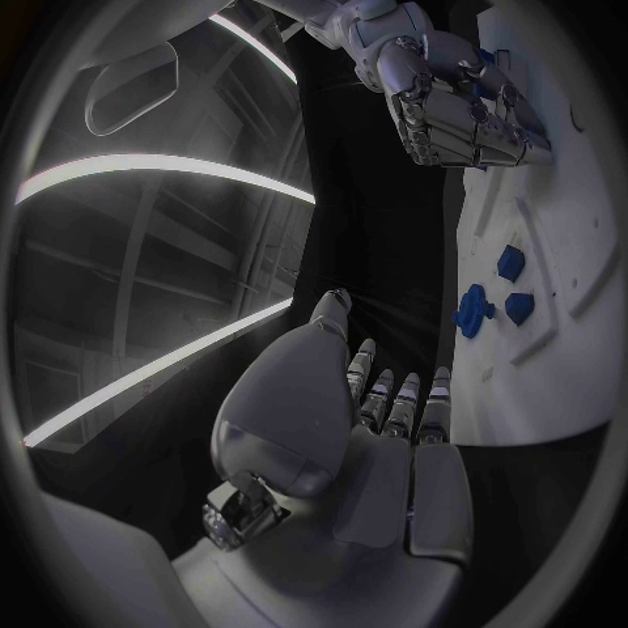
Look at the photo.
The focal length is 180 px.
Q: What depth would a depth sensor at the camera report for the point at (470, 309)? No need to be exact.
A: Estimated at 16 centimetres.
Q: Measure the straight-line distance from the point at (476, 304) to the point at (470, 309). No need to be exact.
A: I get 1 centimetre.
Q: What's the depth of the point at (476, 304) in this frame? No need to be exact.
A: It's roughly 15 centimetres from the lens.
